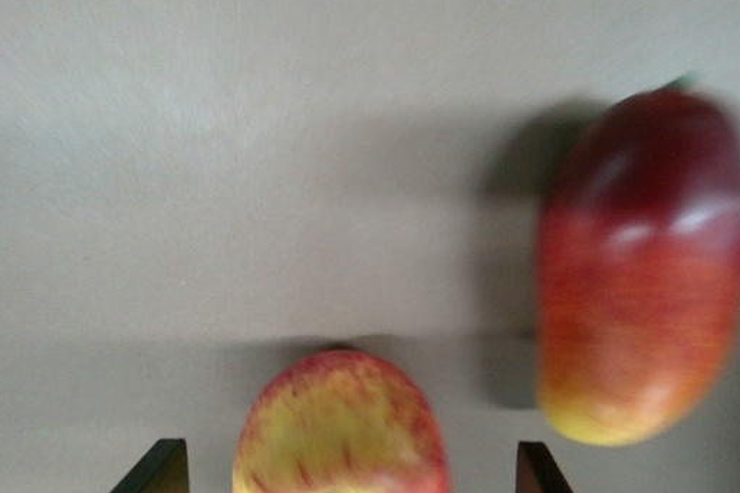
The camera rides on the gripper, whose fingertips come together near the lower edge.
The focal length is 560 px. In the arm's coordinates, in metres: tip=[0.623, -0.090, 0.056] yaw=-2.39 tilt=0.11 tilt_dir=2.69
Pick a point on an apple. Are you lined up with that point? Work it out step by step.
Apple: at (341, 470)
Where the gripper would land: (351, 471)
Offset right in the picture ≈ -0.003 m
Offset up in the picture ≈ 0.003 m
Picture right, in the arm's axes = (cos(yaw), sin(yaw)) = (cos(-2.39), sin(-2.39)) = (-0.731, -0.683)
Picture up, in the arm's axes = (-sin(yaw), cos(yaw)) = (0.683, -0.731)
Move = offset right × picture right + offset up × picture up = -0.003 × (-0.731, -0.683) + 0.003 × (0.683, -0.731) = (0.004, 0.000) m
Target = tip + move = (0.623, -0.090) + (0.004, 0.000) = (0.627, -0.090) m
Length of the move = √(0.004² + 0.000²) = 0.004 m
Lined up (within 0.02 m)? 0.004 < 0.02, so yes
